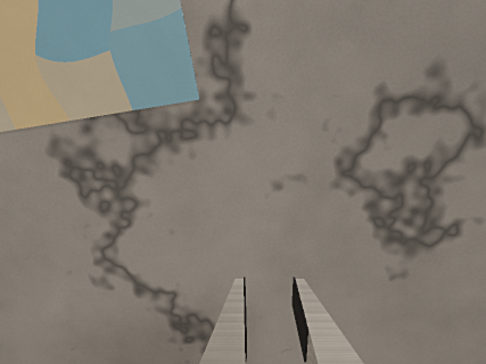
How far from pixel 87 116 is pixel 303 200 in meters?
0.106

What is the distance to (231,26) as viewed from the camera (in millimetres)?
149

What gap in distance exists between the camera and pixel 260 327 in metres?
0.202

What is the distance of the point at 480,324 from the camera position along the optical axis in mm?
199

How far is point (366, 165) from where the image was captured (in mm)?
169

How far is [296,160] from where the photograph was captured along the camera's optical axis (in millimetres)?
169

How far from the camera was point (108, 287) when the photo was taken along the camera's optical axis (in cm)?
19.5

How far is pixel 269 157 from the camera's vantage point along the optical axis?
16.8cm

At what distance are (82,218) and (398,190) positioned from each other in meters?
0.152

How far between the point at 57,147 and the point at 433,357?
0.740 ft

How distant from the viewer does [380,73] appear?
6.08 inches

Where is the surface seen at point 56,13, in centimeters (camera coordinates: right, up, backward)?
(-7.5, 6.8, -14.8)

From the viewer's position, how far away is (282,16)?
147 millimetres

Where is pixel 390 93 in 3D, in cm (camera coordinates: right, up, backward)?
(6.2, 3.7, -15.7)

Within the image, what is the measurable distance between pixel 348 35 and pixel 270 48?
0.104 feet

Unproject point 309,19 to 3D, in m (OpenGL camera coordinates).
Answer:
(0.026, 0.064, -0.148)
